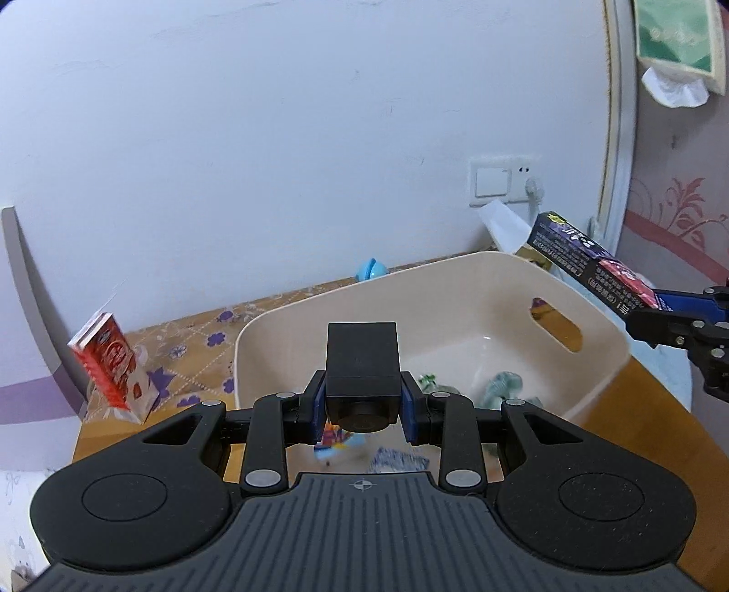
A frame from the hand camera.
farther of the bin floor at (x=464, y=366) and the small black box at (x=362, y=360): The bin floor
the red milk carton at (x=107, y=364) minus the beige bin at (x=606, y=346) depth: 47 mm
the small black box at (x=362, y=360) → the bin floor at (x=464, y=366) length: 261 mm
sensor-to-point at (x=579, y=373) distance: 271 mm
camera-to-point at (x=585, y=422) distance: 279 mm
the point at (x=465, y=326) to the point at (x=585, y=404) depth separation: 215 mm
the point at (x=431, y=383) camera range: 349 mm
